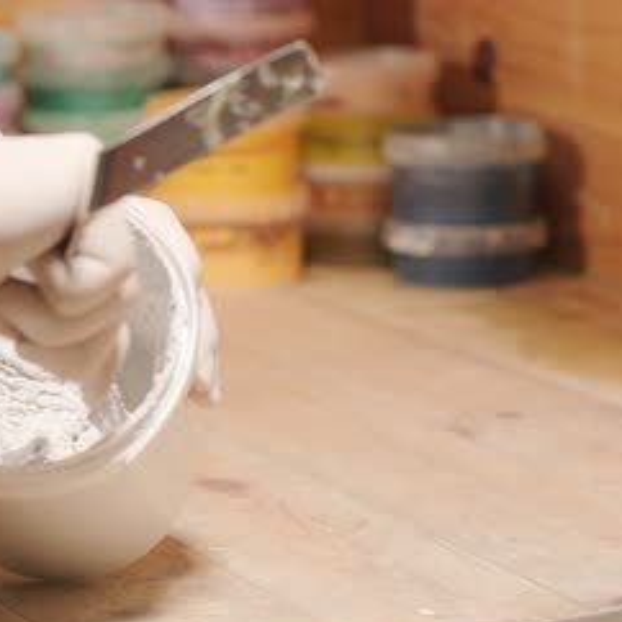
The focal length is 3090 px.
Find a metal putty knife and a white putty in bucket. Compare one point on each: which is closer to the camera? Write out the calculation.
Metal putty knife: pixel (206, 122), depth ~ 143.6 cm
White putty in bucket: pixel (19, 389), depth ~ 169.6 cm
Comparison: 143.6 < 169.6
Closer to the camera: metal putty knife
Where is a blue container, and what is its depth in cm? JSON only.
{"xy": [466, 201], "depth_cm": 226.6}
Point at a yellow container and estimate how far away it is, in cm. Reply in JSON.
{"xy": [237, 160], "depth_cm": 230.2}
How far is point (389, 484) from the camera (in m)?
1.864
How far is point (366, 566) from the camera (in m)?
1.741
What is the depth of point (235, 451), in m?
1.938
